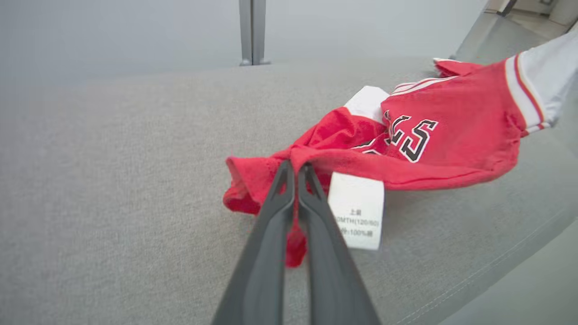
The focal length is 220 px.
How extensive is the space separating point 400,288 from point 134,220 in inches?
11.44

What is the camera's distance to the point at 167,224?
22.7 centimetres

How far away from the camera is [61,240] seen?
0.20 meters

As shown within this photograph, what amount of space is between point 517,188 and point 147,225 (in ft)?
1.72

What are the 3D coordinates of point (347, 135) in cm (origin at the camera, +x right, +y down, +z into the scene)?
(8.0, -2.6, 29.9)

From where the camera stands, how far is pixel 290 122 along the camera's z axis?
1.127 feet

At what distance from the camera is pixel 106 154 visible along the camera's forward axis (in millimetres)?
272

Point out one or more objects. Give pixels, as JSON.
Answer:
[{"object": "garment", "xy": [446, 140]}]

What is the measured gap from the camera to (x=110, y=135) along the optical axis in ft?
0.96

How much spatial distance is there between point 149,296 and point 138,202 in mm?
97

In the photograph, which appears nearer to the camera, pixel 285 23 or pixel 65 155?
pixel 65 155

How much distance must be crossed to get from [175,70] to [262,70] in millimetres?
403

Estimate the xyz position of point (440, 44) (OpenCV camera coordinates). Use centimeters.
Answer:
(70.2, -50.7, 98.6)

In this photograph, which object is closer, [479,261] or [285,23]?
[479,261]

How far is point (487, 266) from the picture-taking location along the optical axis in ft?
0.86

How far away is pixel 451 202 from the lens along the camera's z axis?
0.30m

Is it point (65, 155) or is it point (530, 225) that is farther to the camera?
point (530, 225)

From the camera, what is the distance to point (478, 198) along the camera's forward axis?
30.9 cm
